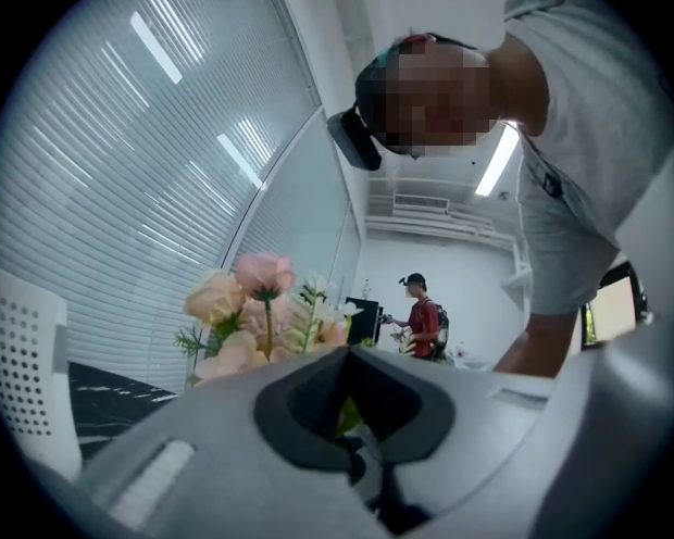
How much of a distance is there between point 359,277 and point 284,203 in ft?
6.579

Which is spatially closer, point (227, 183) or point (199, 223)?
point (199, 223)

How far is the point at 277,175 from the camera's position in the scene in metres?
0.710

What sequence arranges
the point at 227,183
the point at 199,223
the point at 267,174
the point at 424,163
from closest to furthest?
the point at 199,223
the point at 227,183
the point at 267,174
the point at 424,163

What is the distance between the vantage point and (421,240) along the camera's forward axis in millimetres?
2712

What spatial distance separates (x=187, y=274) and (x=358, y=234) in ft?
7.280

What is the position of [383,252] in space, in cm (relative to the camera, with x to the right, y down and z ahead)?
(79.7, -29.1, 275.6)

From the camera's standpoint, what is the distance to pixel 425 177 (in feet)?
7.248

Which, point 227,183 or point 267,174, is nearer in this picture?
point 227,183

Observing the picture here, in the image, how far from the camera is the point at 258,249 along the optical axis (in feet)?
2.250

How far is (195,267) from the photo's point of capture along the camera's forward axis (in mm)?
439

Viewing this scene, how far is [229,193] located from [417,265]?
2.700m

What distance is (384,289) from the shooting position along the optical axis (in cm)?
251.3

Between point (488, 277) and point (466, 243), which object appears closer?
point (488, 277)

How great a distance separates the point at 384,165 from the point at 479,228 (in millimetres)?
1829

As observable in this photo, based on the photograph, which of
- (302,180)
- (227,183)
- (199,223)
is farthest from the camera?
(302,180)

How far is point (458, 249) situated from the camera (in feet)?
8.228

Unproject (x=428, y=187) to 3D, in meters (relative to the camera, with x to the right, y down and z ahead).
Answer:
(1.522, -1.363, 2.340)

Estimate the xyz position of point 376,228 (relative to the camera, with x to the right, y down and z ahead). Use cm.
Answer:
(69.1, -71.2, 276.2)

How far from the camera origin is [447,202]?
2.016 m

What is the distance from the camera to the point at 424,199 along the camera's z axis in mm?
2202

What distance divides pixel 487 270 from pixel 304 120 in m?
3.300

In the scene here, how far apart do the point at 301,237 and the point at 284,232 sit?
0.179m
